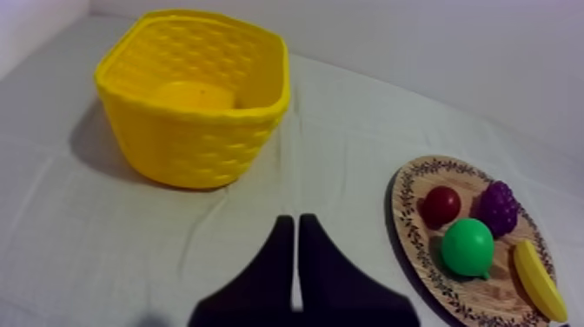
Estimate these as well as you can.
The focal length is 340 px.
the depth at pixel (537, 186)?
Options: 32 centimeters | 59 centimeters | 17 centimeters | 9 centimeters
59 centimeters
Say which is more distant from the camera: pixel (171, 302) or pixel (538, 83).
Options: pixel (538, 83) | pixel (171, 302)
pixel (538, 83)
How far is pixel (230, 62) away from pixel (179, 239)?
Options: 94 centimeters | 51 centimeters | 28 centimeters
28 centimeters
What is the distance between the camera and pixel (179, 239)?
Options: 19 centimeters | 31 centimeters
31 centimeters
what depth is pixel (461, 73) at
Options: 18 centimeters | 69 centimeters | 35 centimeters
69 centimeters
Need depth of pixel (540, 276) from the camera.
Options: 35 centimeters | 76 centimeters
35 centimeters
